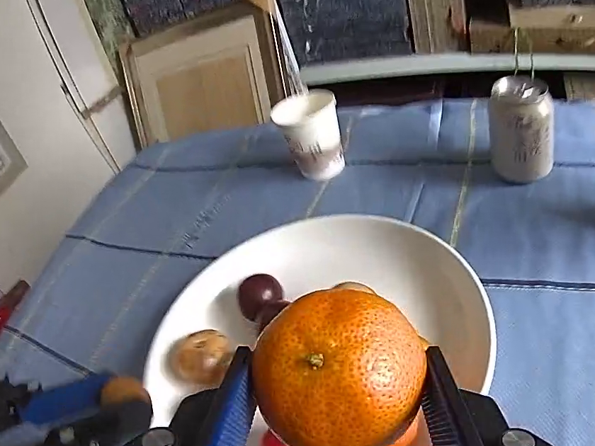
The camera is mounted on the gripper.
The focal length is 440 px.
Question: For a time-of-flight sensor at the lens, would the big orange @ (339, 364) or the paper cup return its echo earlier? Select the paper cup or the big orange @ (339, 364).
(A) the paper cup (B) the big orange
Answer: B

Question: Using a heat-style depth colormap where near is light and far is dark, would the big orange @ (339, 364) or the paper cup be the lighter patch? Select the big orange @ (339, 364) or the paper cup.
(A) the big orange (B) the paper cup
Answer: A

